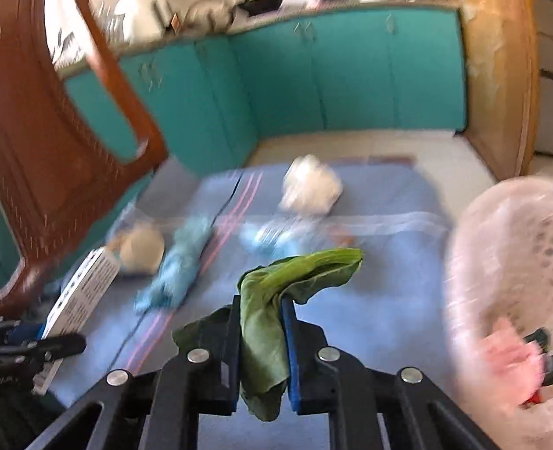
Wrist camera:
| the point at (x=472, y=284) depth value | 12.0 centimetres. |
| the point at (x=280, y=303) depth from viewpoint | 10.7 centimetres. |
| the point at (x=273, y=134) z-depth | 159.5 centimetres. |
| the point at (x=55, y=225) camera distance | 24.9 centimetres. |
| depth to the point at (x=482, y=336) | 9.6 centimetres. |
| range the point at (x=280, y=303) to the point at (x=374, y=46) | 146.0 centimetres. |
